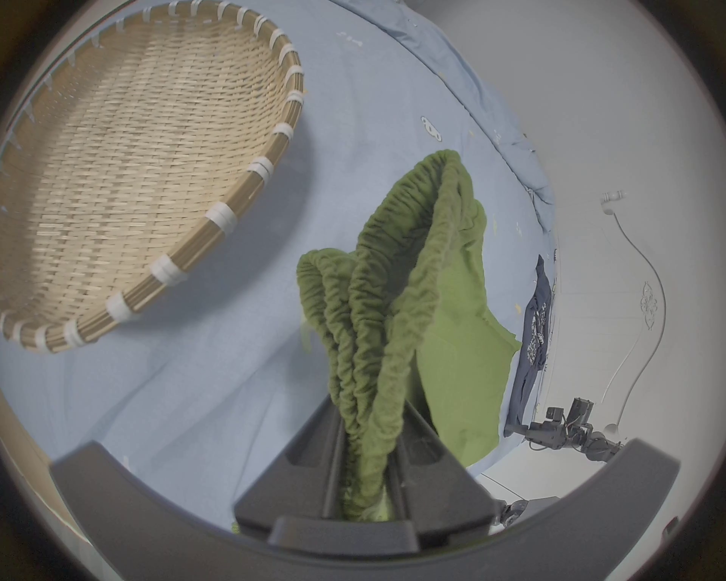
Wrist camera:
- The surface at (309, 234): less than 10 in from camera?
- yep
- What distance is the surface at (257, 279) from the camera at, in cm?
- 13.6 cm
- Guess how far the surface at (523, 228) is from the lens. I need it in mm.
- 492 mm
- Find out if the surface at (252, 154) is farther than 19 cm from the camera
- nope
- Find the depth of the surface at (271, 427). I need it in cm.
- 13.5 cm
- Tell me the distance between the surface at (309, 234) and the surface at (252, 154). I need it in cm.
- 7.8 cm
